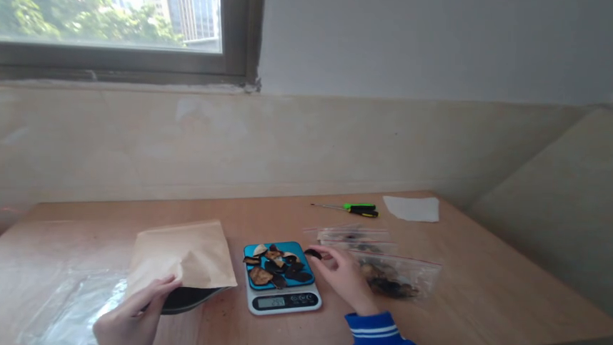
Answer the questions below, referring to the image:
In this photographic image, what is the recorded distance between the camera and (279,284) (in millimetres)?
384

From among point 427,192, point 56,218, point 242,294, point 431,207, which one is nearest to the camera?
point 242,294

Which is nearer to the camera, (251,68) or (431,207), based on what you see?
(251,68)

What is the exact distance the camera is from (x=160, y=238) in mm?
390

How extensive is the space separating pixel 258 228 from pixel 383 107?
48.8cm

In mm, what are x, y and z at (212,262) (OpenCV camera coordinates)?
(-156, 200, 339)

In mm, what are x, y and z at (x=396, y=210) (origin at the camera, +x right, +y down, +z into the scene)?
(260, 153, 732)

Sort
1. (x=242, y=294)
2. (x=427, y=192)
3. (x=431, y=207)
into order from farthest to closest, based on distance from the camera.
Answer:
(x=427, y=192), (x=431, y=207), (x=242, y=294)

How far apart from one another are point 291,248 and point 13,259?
0.574m

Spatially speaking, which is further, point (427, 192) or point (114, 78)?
point (427, 192)

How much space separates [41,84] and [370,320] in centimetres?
77.0

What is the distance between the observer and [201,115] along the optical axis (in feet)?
1.615

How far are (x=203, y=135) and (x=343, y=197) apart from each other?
478 mm

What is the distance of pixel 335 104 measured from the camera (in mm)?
572

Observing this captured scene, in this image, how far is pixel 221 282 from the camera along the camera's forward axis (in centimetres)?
30.5

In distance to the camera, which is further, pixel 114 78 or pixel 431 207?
pixel 431 207

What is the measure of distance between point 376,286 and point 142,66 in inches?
27.84

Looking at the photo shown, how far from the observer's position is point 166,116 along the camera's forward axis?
0.476 meters

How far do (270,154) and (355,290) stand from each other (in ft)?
1.437

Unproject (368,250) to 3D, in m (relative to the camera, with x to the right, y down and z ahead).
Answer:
(0.133, 0.225, 0.505)

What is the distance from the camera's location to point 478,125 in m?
0.742

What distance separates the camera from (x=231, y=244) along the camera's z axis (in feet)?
1.617

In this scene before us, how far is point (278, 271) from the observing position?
0.408 meters
